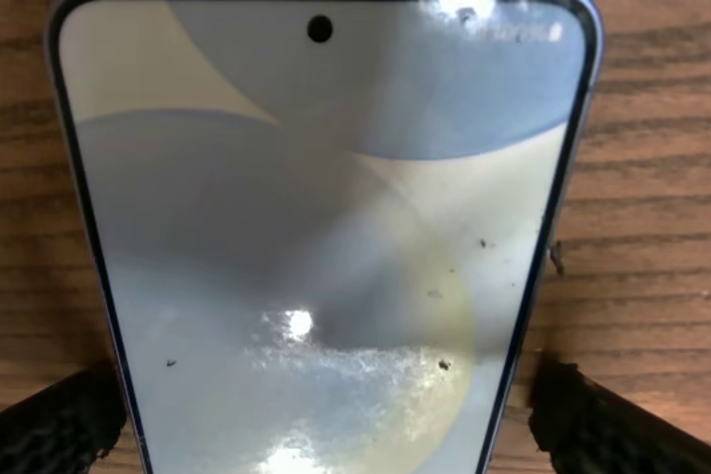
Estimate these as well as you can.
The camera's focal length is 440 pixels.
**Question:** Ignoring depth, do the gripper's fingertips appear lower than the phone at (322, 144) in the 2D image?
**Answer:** yes

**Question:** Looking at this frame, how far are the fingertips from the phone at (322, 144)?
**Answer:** 57 mm

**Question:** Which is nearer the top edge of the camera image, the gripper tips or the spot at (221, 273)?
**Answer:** the spot at (221, 273)

